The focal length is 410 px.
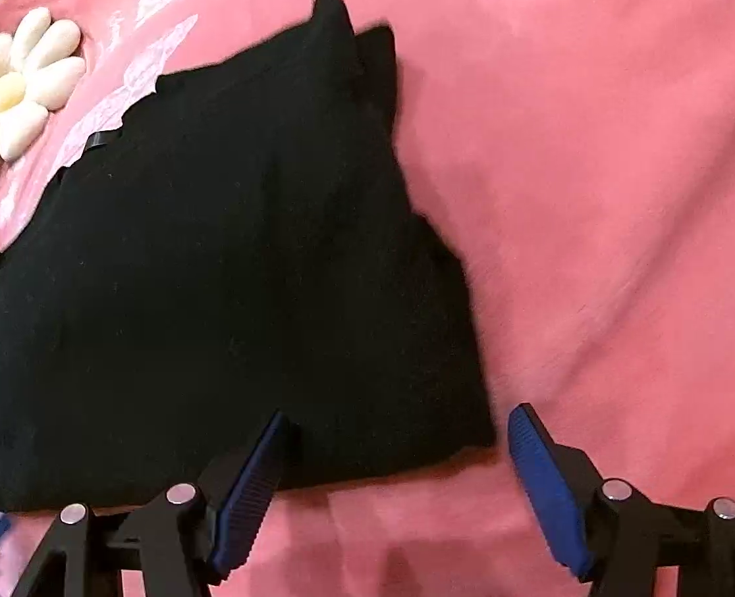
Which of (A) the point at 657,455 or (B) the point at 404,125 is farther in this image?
(B) the point at 404,125

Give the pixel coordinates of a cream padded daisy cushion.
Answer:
[13,95]

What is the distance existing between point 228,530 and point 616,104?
0.214 m

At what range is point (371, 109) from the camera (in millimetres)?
166

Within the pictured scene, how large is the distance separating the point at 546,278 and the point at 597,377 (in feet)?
0.127

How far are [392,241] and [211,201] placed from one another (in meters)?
0.082

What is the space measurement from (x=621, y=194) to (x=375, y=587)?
0.172 metres

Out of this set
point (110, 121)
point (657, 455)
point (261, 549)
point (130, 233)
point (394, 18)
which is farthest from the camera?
point (110, 121)

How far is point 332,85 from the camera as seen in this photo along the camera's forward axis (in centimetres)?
16.8

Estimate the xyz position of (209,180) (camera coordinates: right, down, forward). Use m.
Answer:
(-0.071, -0.053, 0.167)

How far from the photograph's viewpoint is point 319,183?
0.148 m

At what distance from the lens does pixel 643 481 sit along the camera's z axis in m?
0.099

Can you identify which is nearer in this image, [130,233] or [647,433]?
[647,433]

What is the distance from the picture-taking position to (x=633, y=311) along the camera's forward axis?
0.118 m

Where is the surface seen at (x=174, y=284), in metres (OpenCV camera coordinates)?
(-0.080, -0.006, 0.155)

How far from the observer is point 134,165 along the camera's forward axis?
0.639 ft

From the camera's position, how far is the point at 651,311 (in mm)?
116

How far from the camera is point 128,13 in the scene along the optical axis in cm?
63.8
